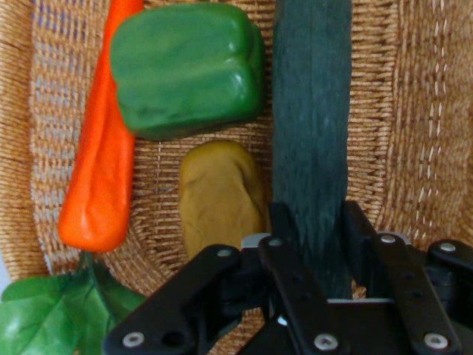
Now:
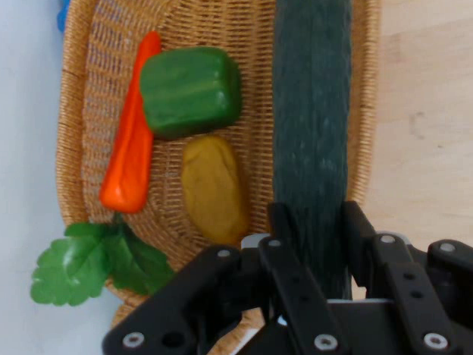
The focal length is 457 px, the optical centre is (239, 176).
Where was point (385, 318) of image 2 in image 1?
on the gripper
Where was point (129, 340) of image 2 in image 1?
on the gripper
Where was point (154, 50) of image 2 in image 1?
[132, 7]
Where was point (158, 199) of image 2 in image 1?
[146, 224]
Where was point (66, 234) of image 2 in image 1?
[6, 295]
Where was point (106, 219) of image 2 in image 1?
[70, 258]
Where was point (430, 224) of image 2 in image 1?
out of view
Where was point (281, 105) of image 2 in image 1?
moved
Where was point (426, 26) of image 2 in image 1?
out of view
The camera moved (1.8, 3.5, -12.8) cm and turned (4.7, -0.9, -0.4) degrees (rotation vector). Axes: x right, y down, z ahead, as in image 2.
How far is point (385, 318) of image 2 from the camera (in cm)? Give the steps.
In image 1: it moves with the camera, so can't triangulate
Estimated depth ≈ 11.1 cm
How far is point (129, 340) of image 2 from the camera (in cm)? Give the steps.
In image 1: it moves with the camera, so can't triangulate
Estimated depth ≈ 10.4 cm
